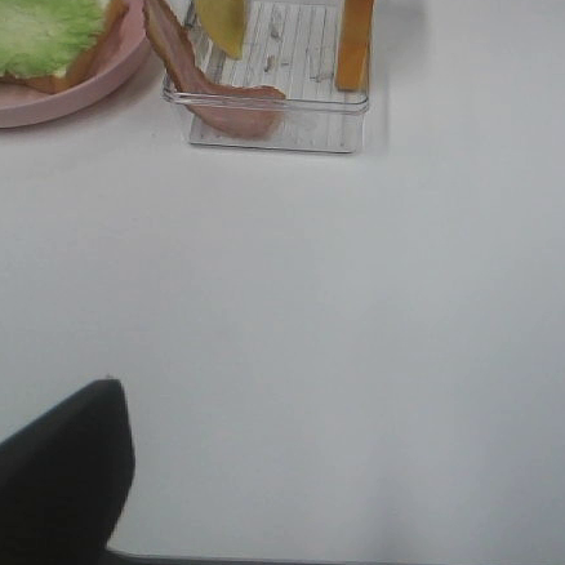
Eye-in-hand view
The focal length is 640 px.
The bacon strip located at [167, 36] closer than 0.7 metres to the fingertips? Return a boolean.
True
